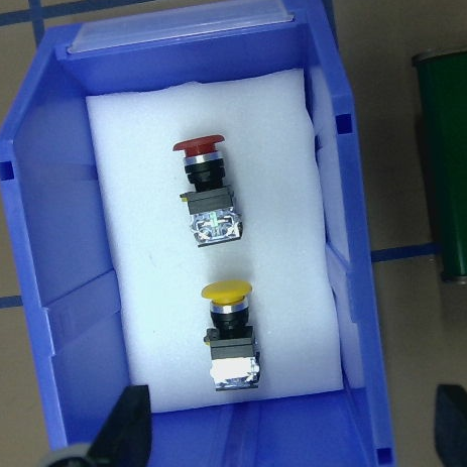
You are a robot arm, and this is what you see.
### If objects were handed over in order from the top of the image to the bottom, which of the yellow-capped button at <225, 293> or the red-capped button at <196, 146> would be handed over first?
The red-capped button.

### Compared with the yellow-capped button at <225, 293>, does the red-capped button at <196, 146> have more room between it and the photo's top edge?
No.

